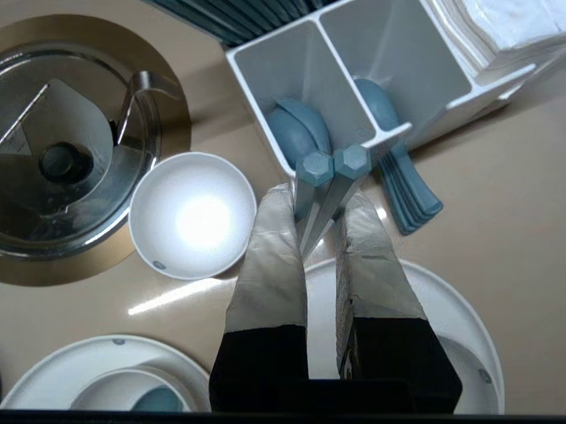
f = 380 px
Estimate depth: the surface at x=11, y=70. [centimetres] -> 41.9 cm.
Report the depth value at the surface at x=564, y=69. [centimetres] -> 41.8 cm.
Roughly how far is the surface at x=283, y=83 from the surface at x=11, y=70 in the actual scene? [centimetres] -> 31.9 cm.
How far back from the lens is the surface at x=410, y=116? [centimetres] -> 33.2 cm.
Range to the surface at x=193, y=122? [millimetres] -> 411 mm.
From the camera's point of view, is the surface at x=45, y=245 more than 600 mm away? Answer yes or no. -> No.
